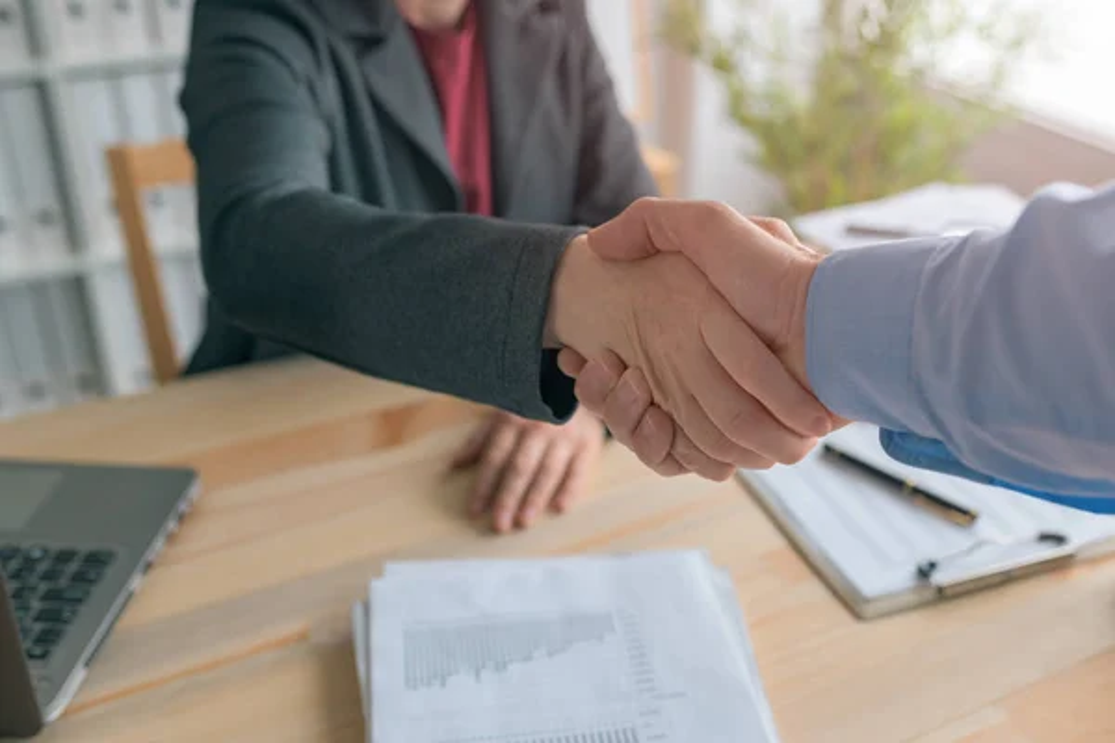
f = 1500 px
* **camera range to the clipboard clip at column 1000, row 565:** 91.5 cm
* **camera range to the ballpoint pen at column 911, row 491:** 98.4 cm
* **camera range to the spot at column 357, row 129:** 122.0 cm
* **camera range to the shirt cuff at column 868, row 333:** 77.1 cm
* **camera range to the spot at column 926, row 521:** 96.2 cm
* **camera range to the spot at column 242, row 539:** 95.9 cm
